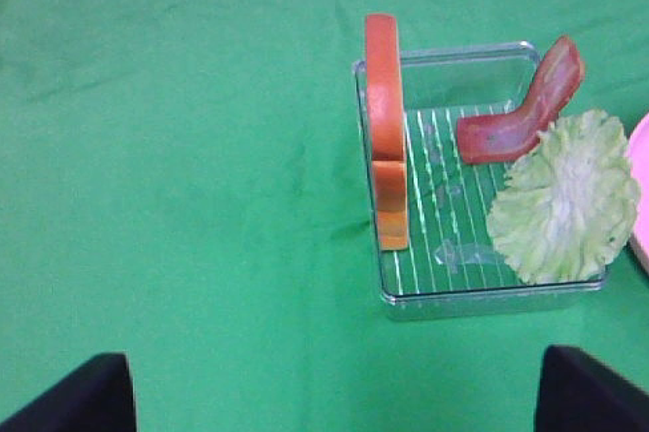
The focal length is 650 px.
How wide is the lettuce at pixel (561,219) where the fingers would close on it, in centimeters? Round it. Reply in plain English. Side to side, the width of the lettuce at pixel (561,219) is about 11cm.
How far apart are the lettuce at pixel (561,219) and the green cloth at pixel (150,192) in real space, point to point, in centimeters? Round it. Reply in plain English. Straight-line distance, the lettuce at pixel (561,219) to the green cloth at pixel (150,192): 29cm.
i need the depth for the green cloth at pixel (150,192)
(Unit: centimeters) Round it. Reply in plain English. Along the camera's viewing axis, the green cloth at pixel (150,192) is 48cm out.
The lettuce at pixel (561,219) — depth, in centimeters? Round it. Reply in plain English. Looking through the camera, the lettuce at pixel (561,219) is about 42cm away.
